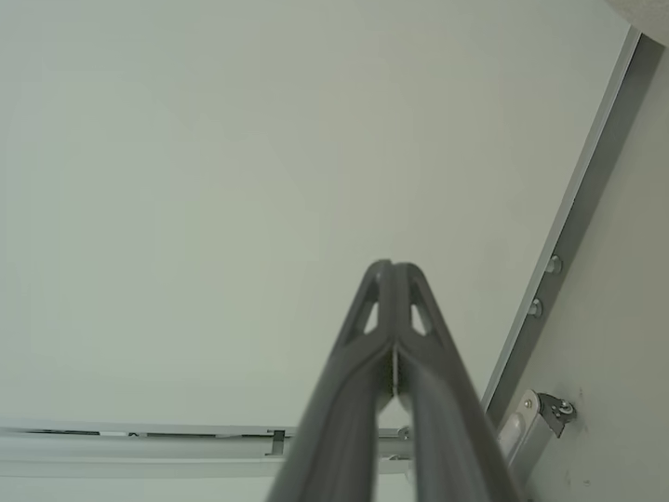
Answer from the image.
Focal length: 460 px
depth reading for the spot at pixel column 39, row 477 - 0.78 metres
depth reading for the spot at pixel column 334, row 270 - 0.74 metres
depth reading for the spot at pixel column 309, row 265 - 0.74 metres
depth reading for the spot at pixel column 133, row 195 - 0.66 metres
